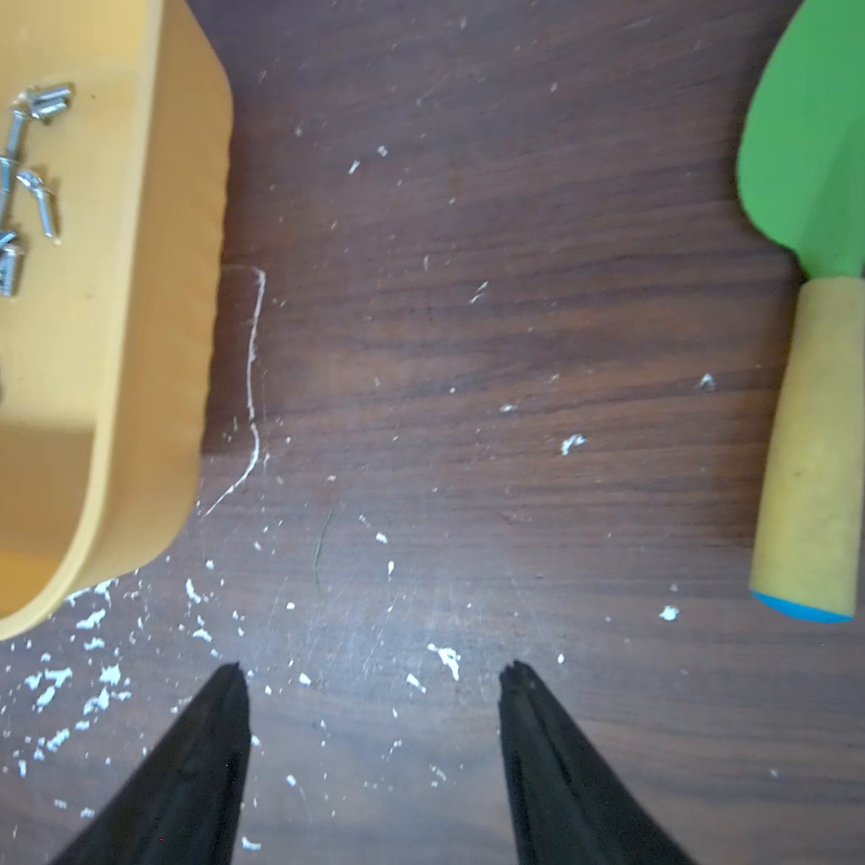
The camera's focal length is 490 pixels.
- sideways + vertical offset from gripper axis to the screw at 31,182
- Left by 0.174 m, then up by 0.081 m.
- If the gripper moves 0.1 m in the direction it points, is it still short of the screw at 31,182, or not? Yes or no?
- Yes.
